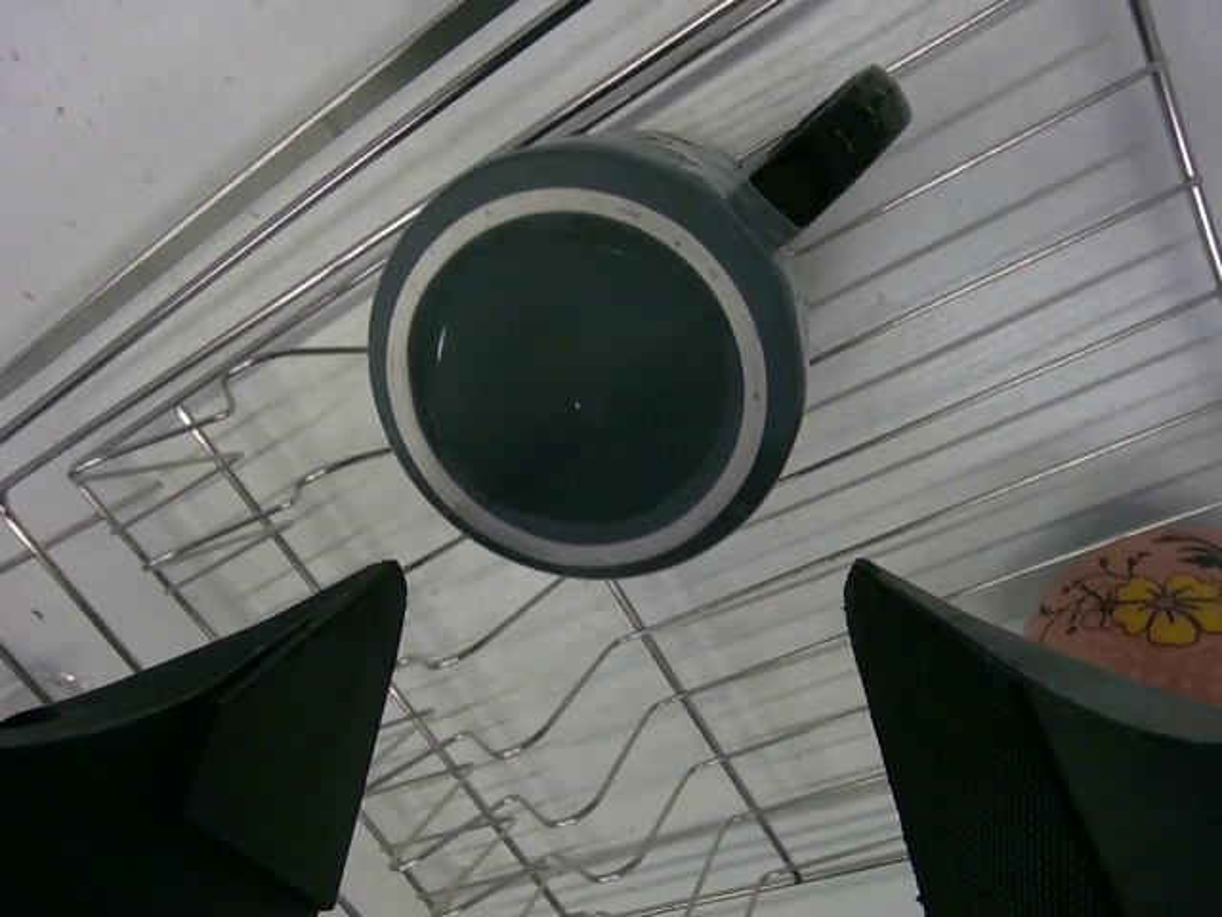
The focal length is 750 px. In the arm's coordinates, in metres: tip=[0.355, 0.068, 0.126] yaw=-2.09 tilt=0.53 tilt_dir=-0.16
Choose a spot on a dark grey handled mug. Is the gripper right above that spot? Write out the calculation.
Dark grey handled mug: pixel (590, 354)
Spot straight below the gripper: (619, 560)
Gap right in the picture ≈ -0.005 m
Gap up in the picture ≈ 0.042 m
Picture right, in the arm's axes = (cos(yaw), sin(yaw)) = (cos(-2.09), sin(-2.09)) = (-0.496, -0.868)
Picture up, in the arm's axes = (-sin(yaw), cos(yaw)) = (0.868, -0.496)
Move = gap right × picture right + gap up × picture up = -0.005 × (-0.496, -0.868) + 0.042 × (0.868, -0.496) = (0.039, -0.016) m
New position = tip + move = (0.355, 0.068) + (0.039, -0.016) = (0.394, 0.052) m
Distance to move = √(0.039² + (-0.016)²) = 0.042 m
Lined up (within 0.02 m)? 0.042 ≥ 0.02, so no
